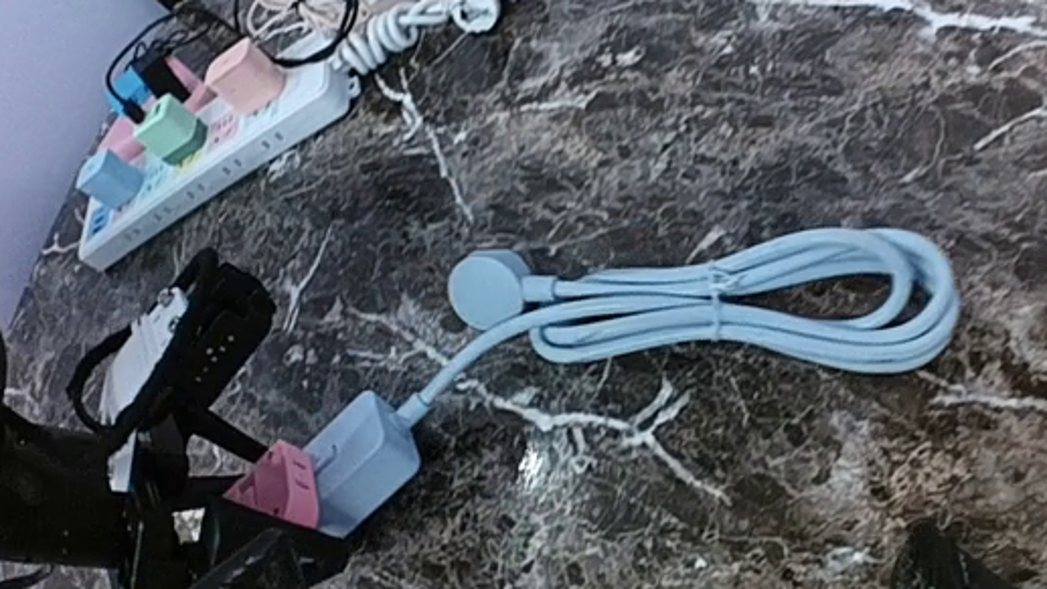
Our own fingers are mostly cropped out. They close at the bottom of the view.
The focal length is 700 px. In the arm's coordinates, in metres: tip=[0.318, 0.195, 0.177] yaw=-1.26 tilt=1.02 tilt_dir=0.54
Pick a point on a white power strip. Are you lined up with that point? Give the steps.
White power strip: pixel (314, 102)
Where the gripper would land, going straight down: (761, 583)
Error right in the image ≈ -0.255 m
Error up in the image ≈ 0.290 m
Image right, in the arm's axes = (cos(yaw), sin(yaw)) = (cos(-1.26), sin(-1.26)) = (0.306, -0.952)
Image up, in the arm's axes = (-sin(yaw), cos(yaw)) = (0.952, 0.306)
Move = error right · image right + error up · image up = -0.255 · (0.306, -0.952) + 0.290 · (0.952, 0.306) = (0.198, 0.332) m
New position = tip + move = (0.318, 0.195) + (0.198, 0.332) = (0.516, 0.527) m
Distance to move = √(0.198² + 0.332²) = 0.387 m
Lined up (within 0.02 m)? 0.387 ≥ 0.02, so no
